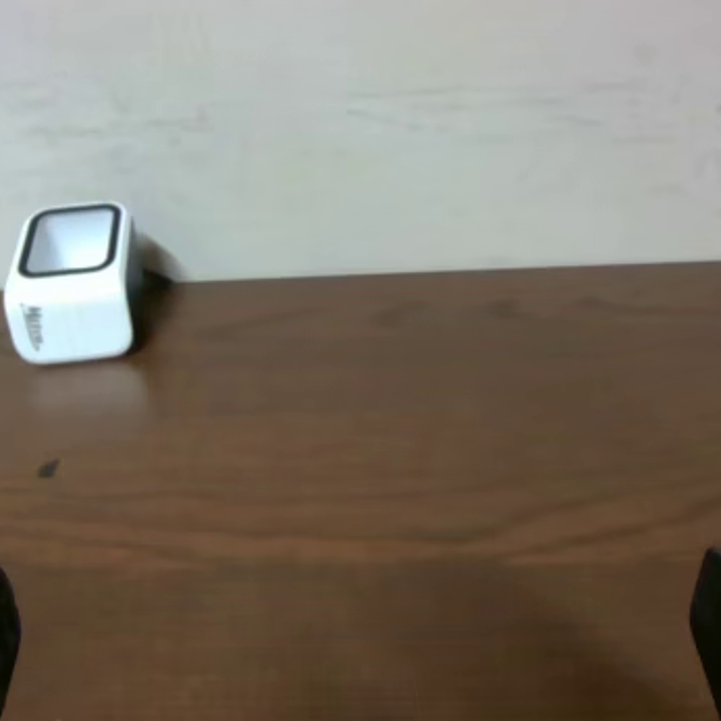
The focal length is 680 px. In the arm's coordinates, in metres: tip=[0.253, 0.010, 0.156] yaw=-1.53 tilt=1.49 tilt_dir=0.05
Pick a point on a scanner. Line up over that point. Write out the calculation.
Scanner: at (73, 281)
Spot straight below the gripper: below the picture
Gap right in the picture ≈ -0.201 m
Gap up in the picture ≈ 0.382 m
Picture right, in the arm's axes = (cos(yaw), sin(yaw)) = (cos(-1.53), sin(-1.53)) = (0.041, -0.999)
Picture up, in the arm's axes = (-sin(yaw), cos(yaw)) = (0.999, 0.041)
Move = gap right * picture right + gap up * picture up = -0.201 * (0.041, -0.999) + 0.382 * (0.999, 0.041) = (0.373, 0.216) m
Target = tip + move = (0.253, 0.010) + (0.373, 0.216) = (0.626, 0.226) m
Length of the move = sqrt(0.373^2 + 0.216^2) = 0.431 m
Lined up before the move (within 0.02 m)? 0.431 >= 0.02, so no
